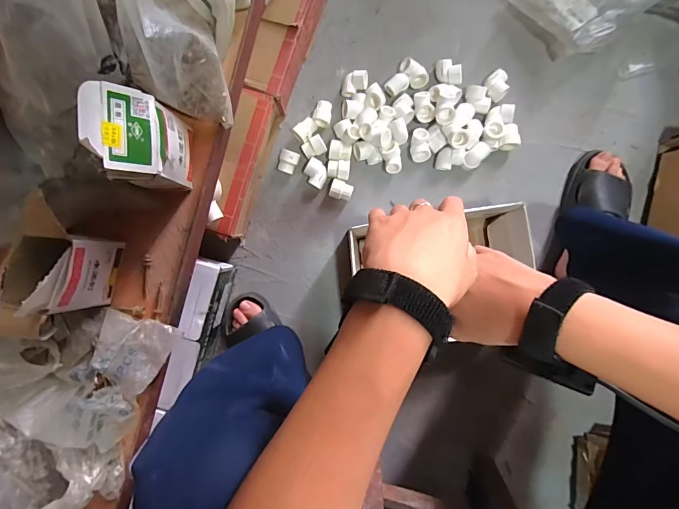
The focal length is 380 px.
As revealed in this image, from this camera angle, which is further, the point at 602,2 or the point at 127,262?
the point at 602,2

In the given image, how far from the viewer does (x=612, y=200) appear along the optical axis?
2.237 feet

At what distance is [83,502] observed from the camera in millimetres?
343

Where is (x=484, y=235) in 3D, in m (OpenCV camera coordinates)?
(0.265, -0.037, 0.718)

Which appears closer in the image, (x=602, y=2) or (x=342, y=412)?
(x=342, y=412)

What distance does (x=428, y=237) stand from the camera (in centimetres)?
26.5

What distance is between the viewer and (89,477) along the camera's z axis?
359 millimetres

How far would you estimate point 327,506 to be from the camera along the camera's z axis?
0.684 feet

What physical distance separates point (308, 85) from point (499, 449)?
773mm

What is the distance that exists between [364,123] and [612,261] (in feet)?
1.405

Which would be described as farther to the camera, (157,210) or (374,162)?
(374,162)

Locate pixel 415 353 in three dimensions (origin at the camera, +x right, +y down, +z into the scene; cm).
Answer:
(4.4, 5.7, 22.9)

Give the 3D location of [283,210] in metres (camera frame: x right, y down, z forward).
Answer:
(-0.107, -0.085, 0.725)

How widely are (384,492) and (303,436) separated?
464 millimetres

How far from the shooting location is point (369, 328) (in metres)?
0.226

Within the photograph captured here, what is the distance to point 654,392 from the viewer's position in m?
0.263

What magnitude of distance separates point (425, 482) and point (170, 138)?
71.9cm

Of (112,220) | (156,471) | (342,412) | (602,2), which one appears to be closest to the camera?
(342,412)

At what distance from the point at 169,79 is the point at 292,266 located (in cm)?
44.2

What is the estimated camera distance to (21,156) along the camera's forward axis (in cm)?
35.9

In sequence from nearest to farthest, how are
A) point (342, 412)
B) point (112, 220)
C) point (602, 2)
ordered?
point (342, 412) < point (112, 220) < point (602, 2)

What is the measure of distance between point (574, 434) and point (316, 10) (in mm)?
903

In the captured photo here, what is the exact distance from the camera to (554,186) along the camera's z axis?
72.0 centimetres
